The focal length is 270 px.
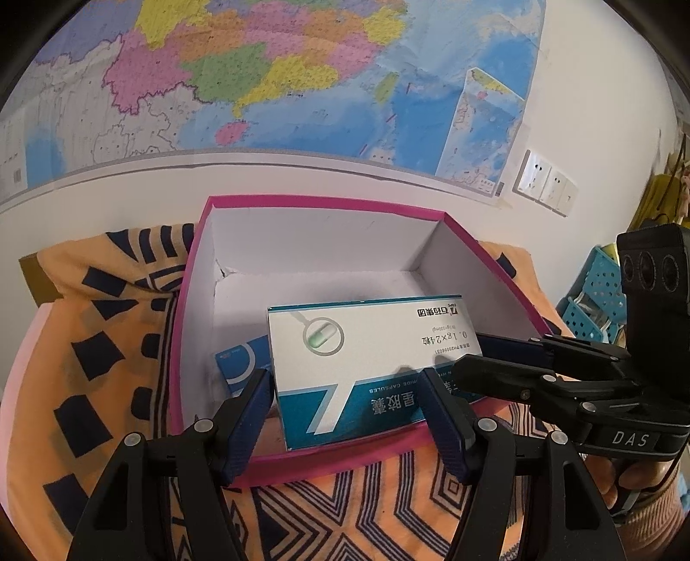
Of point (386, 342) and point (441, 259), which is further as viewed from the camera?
point (441, 259)

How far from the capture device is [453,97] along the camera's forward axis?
0.831 ft

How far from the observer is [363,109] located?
252 mm

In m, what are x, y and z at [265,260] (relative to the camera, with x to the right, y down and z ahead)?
(-0.096, -0.052, 0.302)

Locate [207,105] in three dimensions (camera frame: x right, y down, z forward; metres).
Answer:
(-0.152, -0.217, 0.199)

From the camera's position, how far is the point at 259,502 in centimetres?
14.5

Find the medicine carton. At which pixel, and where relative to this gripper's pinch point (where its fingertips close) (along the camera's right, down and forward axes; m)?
[370,367], offset (0.011, -0.006, -0.012)

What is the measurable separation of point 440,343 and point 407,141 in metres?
0.281

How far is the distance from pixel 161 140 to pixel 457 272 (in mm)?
398

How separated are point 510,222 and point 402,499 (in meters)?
0.493

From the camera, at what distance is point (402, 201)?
13.97 inches

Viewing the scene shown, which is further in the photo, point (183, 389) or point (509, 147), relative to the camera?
point (509, 147)

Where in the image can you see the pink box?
[301, 464]

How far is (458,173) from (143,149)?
0.428 meters

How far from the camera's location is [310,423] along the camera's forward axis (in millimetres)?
102

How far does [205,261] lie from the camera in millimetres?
217

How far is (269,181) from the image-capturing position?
288 mm

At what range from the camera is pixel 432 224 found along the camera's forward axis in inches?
13.17

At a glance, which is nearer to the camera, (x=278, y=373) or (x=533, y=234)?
(x=278, y=373)
